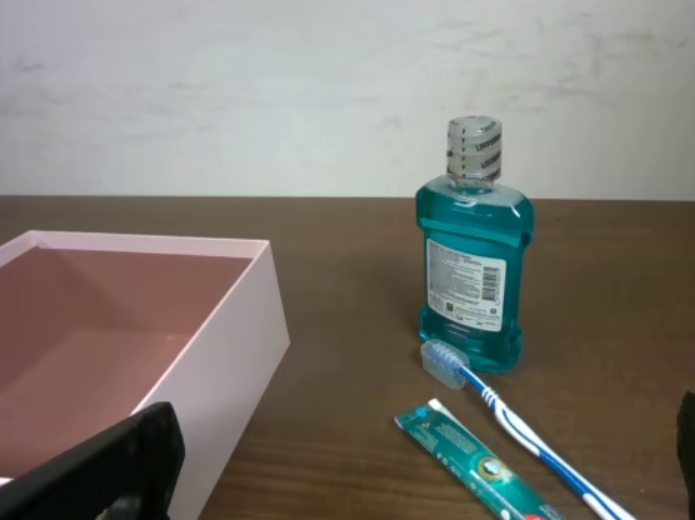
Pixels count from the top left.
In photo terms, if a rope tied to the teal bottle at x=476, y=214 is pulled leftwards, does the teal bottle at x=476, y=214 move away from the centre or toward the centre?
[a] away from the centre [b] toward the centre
[b]
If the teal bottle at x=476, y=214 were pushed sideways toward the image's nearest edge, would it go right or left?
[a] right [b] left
[a]
